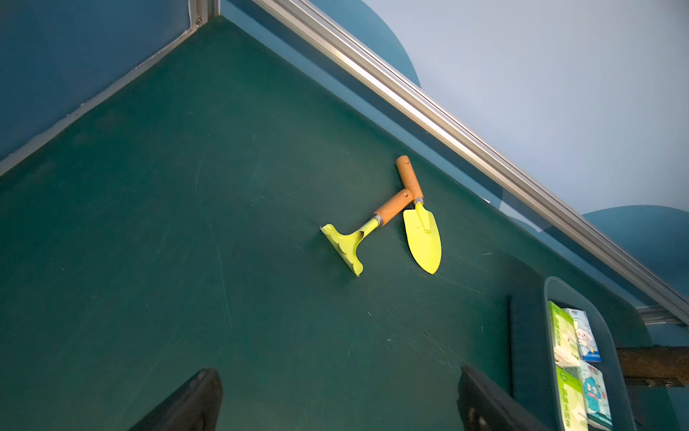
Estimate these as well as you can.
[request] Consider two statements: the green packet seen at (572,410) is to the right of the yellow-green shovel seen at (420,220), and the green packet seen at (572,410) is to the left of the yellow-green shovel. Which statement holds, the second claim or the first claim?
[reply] The first claim
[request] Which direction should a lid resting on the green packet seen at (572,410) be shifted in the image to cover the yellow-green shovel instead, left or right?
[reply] Left
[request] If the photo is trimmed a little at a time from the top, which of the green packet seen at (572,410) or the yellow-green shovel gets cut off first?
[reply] The yellow-green shovel
